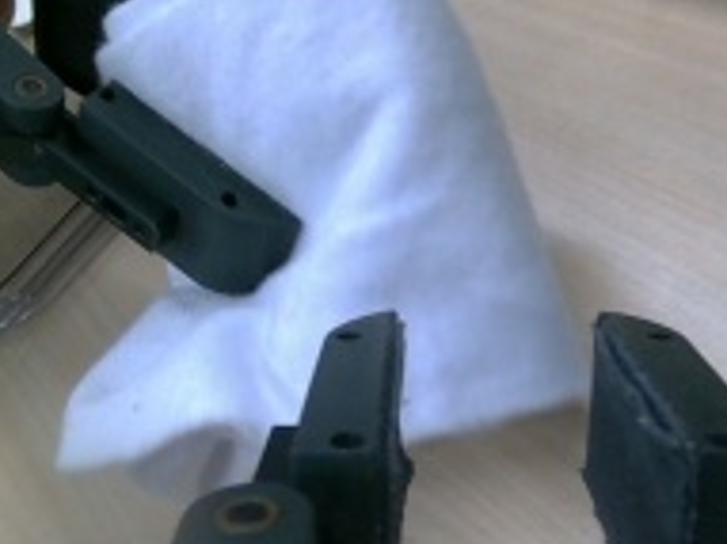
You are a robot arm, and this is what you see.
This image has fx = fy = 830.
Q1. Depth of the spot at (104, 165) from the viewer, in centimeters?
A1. Roughly 14.5cm from the viewpoint.

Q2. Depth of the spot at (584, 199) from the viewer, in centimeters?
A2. Roughly 16.6cm from the viewpoint.

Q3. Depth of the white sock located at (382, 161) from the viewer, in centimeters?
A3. Roughly 13.3cm from the viewpoint.

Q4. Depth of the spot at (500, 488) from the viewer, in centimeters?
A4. Roughly 14.2cm from the viewpoint.

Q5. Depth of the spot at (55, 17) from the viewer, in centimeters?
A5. Roughly 18.9cm from the viewpoint.

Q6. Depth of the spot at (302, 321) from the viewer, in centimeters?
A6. Roughly 13.5cm from the viewpoint.

